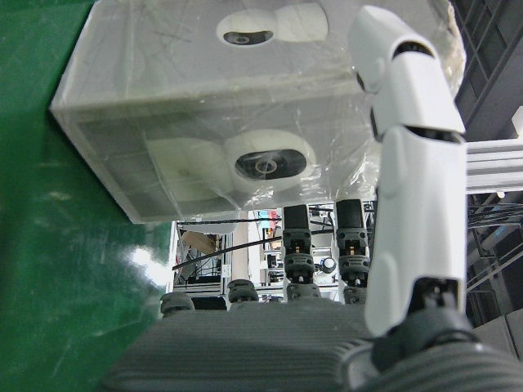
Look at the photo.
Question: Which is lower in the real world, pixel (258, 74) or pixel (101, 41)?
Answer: Pixel (101, 41)

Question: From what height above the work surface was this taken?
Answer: Around 3.7 inches

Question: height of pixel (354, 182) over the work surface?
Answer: Around 5.0 inches

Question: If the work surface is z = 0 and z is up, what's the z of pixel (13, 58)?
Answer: Around 0.0 inches

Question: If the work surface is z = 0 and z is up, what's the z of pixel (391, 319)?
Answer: Around 4.4 inches

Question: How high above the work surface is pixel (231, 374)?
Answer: Around 3.2 inches

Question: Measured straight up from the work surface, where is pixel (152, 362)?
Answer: Around 2.5 inches

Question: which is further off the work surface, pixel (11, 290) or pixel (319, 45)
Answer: Pixel (319, 45)

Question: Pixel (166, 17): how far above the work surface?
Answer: Around 1.8 inches

